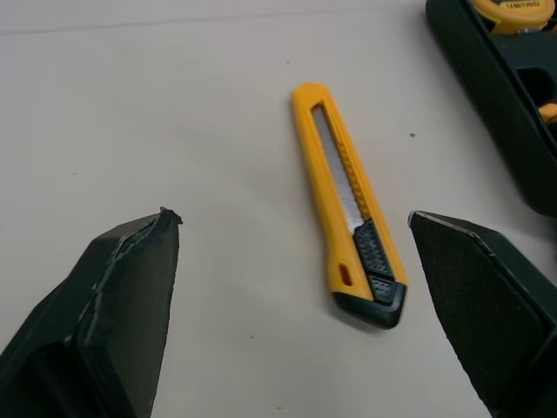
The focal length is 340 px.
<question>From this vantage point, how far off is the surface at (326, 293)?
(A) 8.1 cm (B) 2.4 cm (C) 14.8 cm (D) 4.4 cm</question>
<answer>C</answer>
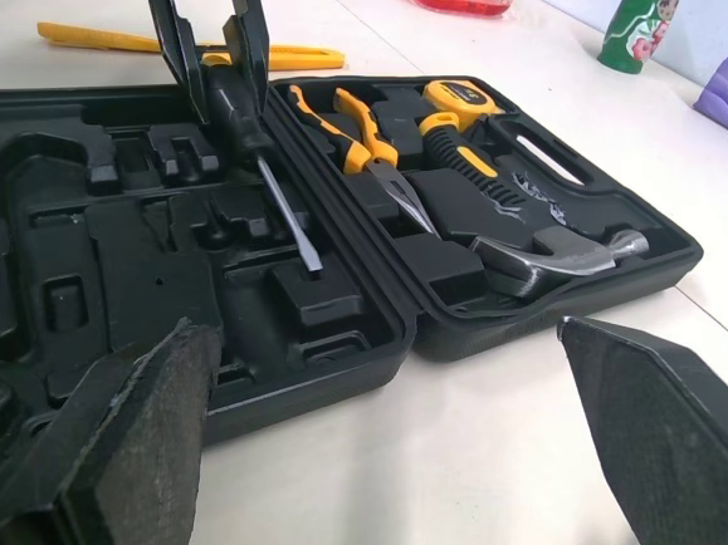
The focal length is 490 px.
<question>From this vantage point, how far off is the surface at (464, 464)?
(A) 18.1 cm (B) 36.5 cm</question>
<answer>A</answer>
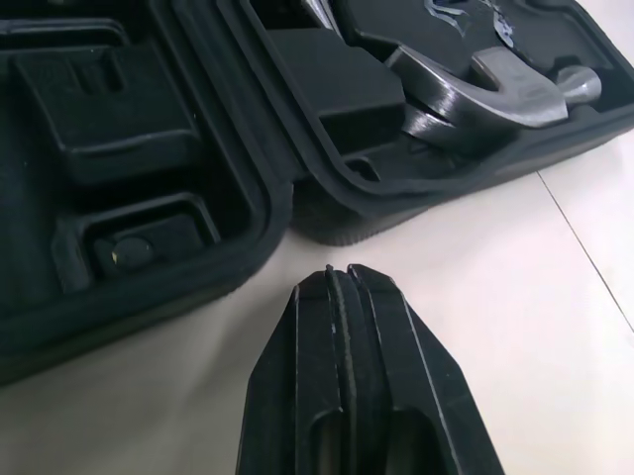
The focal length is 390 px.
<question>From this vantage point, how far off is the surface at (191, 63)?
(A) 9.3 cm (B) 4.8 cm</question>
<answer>A</answer>
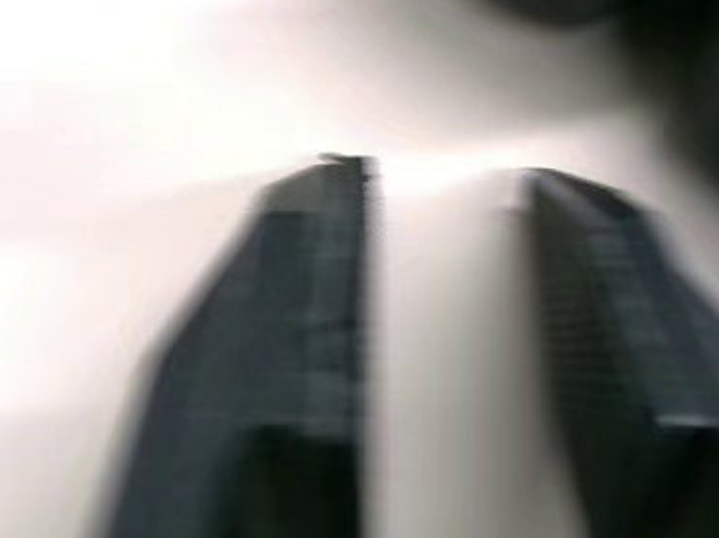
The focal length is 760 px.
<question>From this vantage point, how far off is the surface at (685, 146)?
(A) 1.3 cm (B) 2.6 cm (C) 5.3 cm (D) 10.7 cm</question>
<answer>D</answer>
